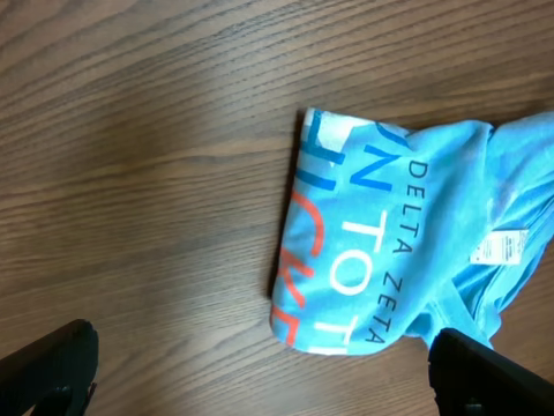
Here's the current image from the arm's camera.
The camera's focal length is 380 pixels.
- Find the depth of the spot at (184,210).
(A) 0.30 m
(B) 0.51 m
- A
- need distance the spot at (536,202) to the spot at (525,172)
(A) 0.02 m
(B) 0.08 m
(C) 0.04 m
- C
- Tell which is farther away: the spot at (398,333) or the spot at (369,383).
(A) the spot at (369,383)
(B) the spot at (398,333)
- A
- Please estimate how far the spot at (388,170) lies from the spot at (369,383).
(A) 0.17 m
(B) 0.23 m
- B
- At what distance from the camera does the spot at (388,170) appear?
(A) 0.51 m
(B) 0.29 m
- B
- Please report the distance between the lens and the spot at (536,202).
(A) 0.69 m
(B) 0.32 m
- B
